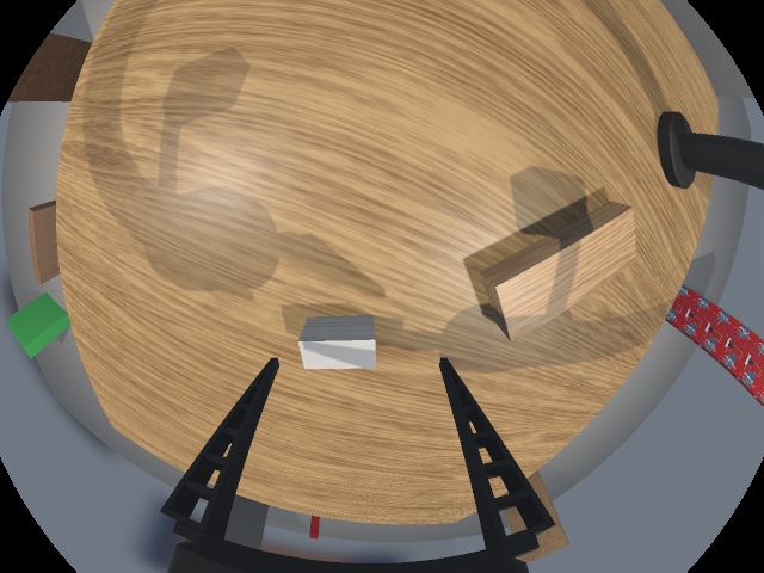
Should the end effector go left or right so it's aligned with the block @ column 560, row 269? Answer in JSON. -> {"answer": "right"}
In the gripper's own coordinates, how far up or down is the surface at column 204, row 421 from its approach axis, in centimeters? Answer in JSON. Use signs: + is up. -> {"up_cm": -15.5}
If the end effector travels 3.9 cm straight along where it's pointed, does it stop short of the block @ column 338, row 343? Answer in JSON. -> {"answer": false}
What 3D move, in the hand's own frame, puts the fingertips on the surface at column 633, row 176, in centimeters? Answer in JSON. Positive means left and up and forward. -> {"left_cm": -25.1, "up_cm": 13.0, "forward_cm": 6.0}
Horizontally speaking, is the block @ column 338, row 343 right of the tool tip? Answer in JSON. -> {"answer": false}
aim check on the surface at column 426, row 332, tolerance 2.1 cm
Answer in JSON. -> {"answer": false}
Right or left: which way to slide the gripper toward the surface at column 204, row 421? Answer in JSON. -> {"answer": "left"}
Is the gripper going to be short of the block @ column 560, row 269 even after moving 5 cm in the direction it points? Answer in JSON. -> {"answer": false}
